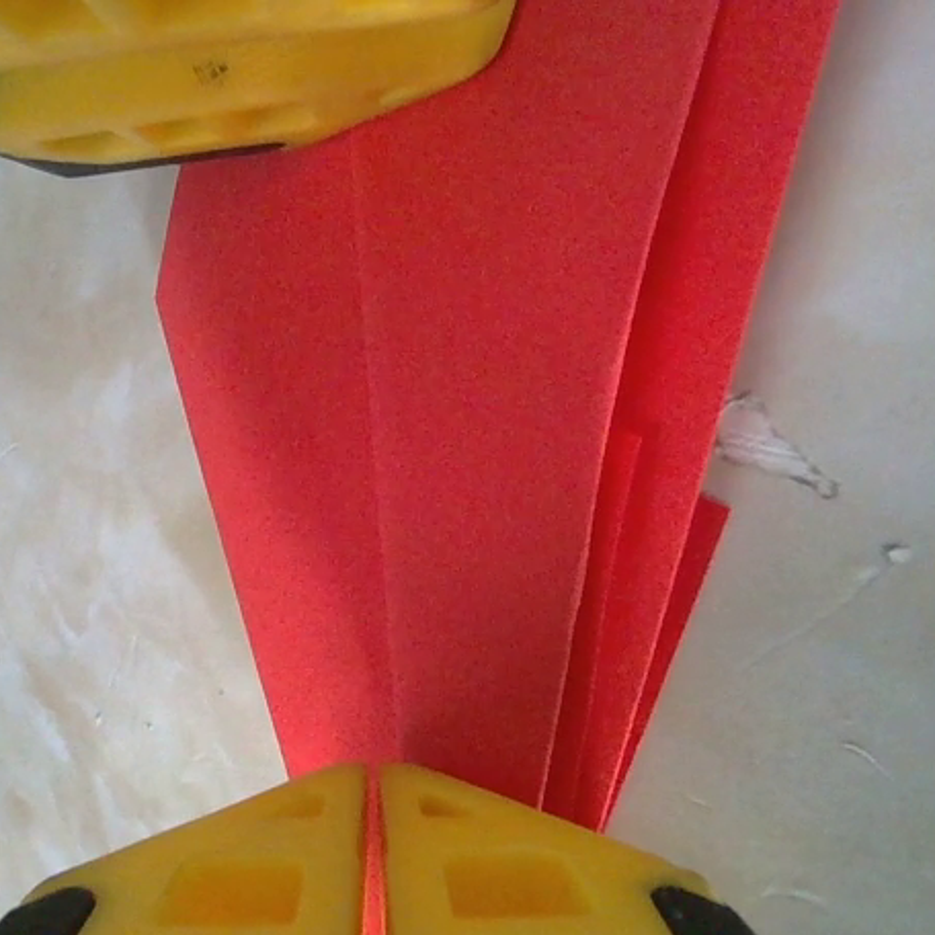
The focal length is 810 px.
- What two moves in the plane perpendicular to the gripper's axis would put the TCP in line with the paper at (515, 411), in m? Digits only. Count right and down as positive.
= +0.015, -0.044
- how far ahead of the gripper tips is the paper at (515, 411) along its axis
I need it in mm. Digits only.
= 13
